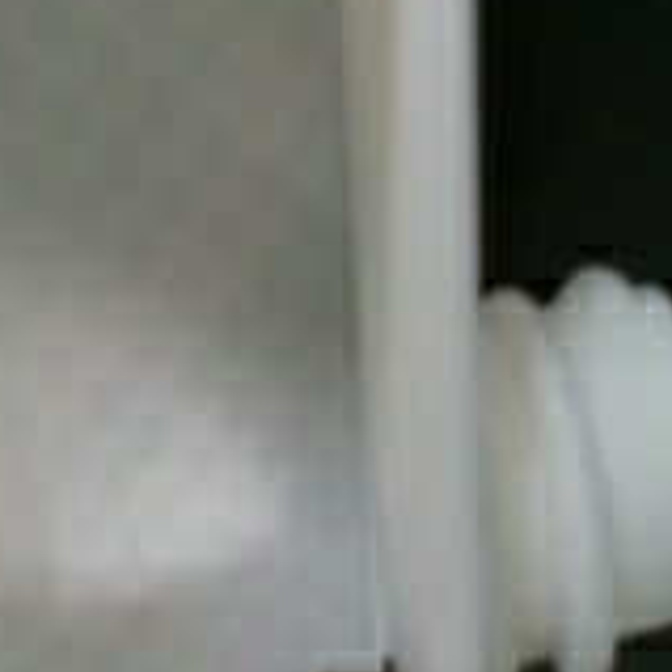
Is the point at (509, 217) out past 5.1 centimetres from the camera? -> yes
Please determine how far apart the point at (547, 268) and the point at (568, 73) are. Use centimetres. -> Approximately 1.6 centimetres.
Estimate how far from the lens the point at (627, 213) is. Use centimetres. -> About 9.7 centimetres.
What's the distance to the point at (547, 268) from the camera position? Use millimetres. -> About 97 millimetres from the camera.
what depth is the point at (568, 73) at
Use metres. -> 0.091 metres or so.
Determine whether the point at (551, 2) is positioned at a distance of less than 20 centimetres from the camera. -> yes
